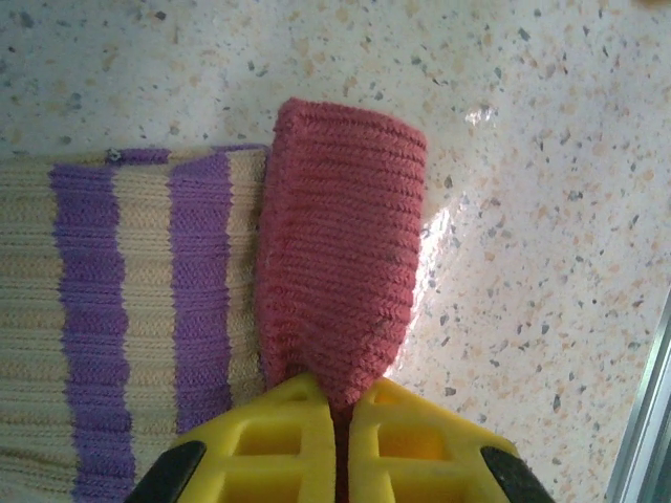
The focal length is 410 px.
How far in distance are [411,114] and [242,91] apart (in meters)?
0.044

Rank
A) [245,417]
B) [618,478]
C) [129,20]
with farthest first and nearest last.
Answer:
[618,478] > [129,20] > [245,417]

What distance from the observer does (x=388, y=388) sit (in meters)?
0.083

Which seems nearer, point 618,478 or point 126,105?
point 126,105

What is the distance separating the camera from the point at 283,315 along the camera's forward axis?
0.290 feet

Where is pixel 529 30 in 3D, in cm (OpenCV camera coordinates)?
(5.5, -6.2, 11.4)

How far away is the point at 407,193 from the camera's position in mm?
85

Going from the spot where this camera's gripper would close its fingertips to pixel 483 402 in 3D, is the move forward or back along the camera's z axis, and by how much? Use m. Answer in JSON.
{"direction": "forward", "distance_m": 0.028}

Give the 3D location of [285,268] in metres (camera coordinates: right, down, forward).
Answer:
(-0.011, 0.004, 0.089)

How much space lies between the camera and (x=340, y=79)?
0.103 meters

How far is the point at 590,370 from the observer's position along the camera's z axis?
0.129 m

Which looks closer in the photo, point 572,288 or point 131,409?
point 131,409

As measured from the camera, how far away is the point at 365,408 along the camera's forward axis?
7.4 centimetres

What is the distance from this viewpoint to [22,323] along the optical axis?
8.7 centimetres

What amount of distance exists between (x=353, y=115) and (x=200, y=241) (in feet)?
0.141

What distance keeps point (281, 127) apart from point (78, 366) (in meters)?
0.069

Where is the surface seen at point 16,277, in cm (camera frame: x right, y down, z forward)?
(-6.7, 0.6, 8.5)

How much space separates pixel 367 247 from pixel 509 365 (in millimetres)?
69

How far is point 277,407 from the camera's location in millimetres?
75

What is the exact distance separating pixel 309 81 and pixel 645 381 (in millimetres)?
144

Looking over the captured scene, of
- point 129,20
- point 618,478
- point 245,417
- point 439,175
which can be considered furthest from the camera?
point 618,478

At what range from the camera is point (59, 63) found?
8.8 centimetres

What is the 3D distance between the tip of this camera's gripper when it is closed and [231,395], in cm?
2.6

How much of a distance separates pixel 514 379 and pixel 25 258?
0.429 ft

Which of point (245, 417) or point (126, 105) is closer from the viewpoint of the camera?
point (245, 417)

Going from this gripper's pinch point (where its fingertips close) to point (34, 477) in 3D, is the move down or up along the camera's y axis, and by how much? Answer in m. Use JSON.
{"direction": "down", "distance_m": 0.018}

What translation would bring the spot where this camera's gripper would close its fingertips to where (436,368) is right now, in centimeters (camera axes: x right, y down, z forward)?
(2.8, -0.1, 2.3)
